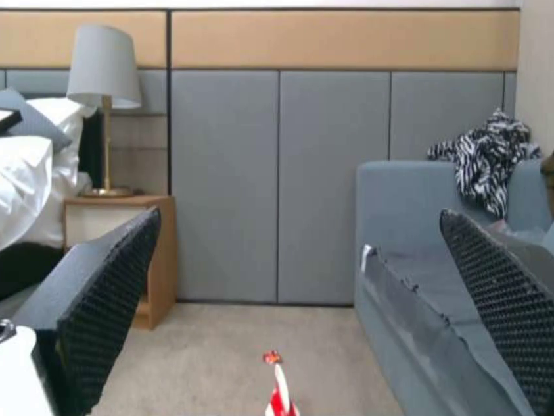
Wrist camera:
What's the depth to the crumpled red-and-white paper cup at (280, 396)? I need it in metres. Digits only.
0.82
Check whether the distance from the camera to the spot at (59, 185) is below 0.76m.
no
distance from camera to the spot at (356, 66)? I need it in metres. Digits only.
1.46
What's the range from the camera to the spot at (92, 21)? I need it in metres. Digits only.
1.46
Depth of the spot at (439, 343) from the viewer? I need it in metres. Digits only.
0.66
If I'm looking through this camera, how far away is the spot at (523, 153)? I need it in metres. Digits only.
1.25
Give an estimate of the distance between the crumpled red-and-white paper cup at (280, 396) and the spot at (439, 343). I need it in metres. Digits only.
0.40
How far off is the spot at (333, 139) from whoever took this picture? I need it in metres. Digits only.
1.49
